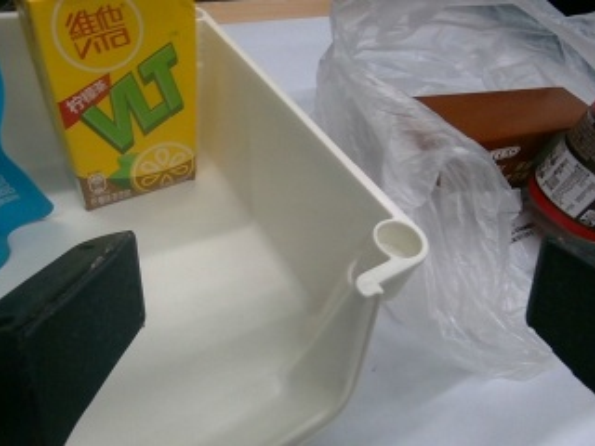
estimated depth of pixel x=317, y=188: 17.2 centimetres
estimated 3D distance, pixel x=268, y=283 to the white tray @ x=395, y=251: 9.0 centimetres
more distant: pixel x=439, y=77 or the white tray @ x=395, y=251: pixel x=439, y=77
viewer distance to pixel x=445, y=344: 15.4 centimetres
